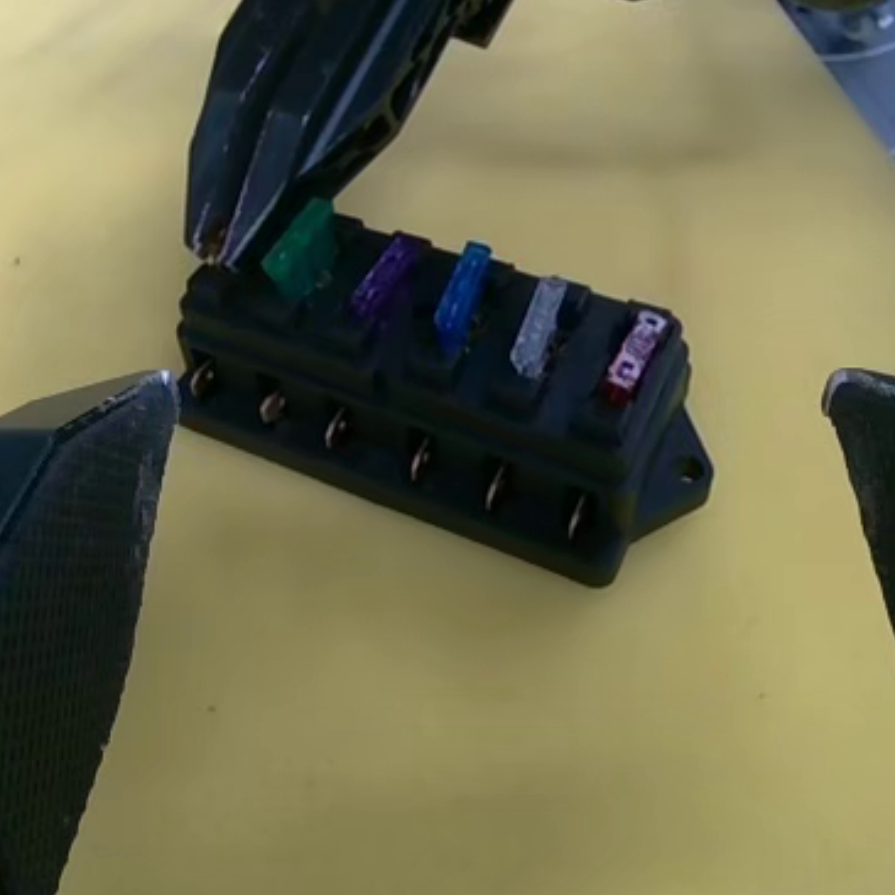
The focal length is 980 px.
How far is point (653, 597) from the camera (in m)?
0.167
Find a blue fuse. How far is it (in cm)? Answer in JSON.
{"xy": [452, 317], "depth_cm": 16.3}
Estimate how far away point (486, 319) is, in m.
0.171
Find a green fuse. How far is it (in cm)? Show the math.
Position in the image: (300, 261)
Opposite edges: (278, 288), (332, 221)
Size in pixels = √((332 - 278)² + (288 - 221)²) = 86 px
Physical size ≈ 1.6 cm
Depth = focal length × physical size / size in pixels = 980 × 1.6 / 86 = 18.2 cm
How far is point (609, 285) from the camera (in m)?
0.218
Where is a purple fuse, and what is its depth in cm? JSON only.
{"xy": [371, 302], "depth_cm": 16.9}
